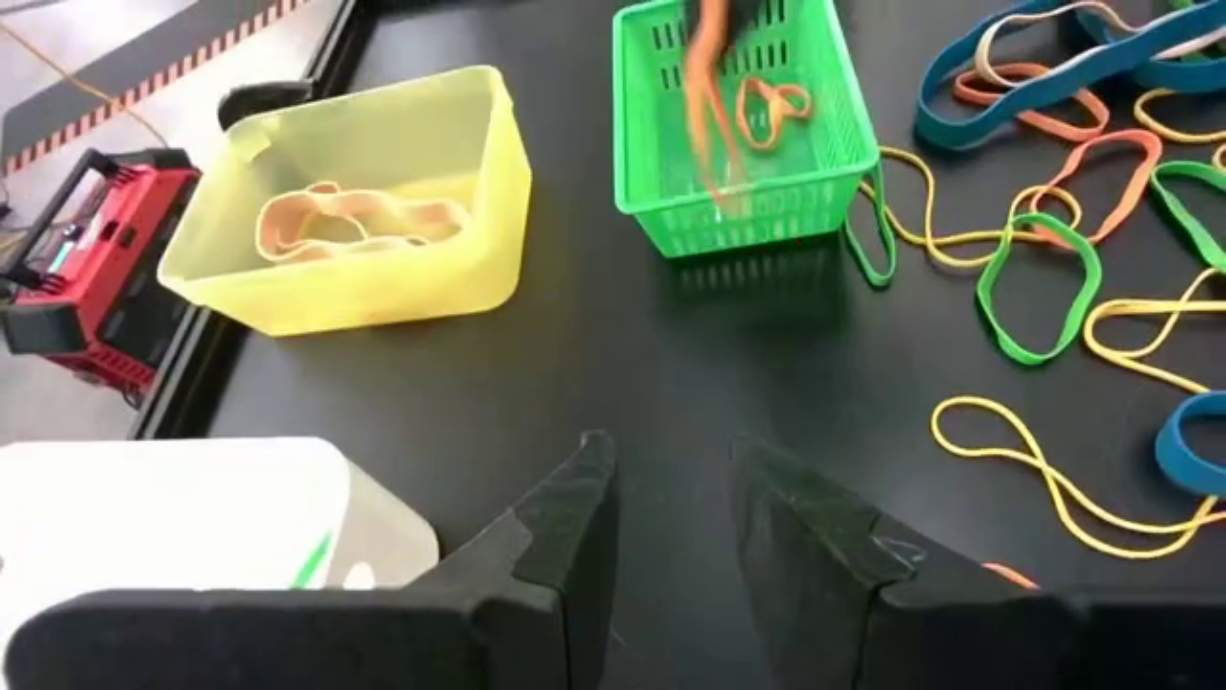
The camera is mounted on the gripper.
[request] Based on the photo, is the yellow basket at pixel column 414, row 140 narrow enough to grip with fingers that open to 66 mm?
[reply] nope
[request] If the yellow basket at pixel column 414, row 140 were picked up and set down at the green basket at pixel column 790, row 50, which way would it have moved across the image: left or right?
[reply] right
